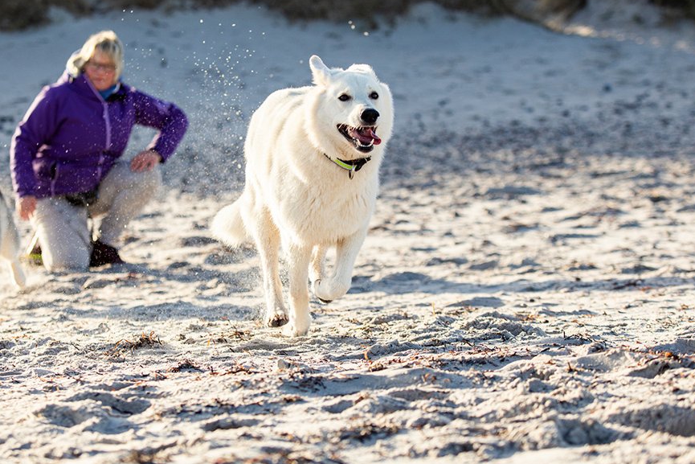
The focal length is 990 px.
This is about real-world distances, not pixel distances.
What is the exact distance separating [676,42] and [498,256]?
8064mm

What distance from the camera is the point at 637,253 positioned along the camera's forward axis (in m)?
6.02

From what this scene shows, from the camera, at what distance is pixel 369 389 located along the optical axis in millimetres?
3366

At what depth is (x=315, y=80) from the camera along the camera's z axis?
15.0ft

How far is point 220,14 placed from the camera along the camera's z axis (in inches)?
524

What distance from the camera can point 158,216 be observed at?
24.9 ft

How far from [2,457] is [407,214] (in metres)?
5.01

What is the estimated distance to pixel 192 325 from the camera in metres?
4.68

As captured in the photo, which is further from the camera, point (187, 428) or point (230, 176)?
point (230, 176)

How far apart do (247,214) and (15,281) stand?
5.54 ft

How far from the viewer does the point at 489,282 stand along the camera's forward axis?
549 cm

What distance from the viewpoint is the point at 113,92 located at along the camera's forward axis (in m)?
6.33

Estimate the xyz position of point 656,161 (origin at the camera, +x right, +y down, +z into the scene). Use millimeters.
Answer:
(2792, -642, 9113)

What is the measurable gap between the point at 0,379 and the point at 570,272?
3248 millimetres

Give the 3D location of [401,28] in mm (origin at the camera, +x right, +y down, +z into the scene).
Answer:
(740, -2800, 13651)

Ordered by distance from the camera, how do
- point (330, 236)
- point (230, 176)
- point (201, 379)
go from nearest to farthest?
1. point (201, 379)
2. point (330, 236)
3. point (230, 176)

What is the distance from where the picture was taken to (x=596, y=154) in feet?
31.2

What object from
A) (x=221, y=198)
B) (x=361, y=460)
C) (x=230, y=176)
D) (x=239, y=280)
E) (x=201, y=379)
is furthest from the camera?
(x=230, y=176)

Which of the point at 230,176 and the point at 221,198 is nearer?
the point at 221,198

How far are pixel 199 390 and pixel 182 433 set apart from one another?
438 mm

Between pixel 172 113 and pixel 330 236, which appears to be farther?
pixel 172 113

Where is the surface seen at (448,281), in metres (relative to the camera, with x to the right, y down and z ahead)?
(0.56, 0.27, 5.55)

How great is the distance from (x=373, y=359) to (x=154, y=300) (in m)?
1.81
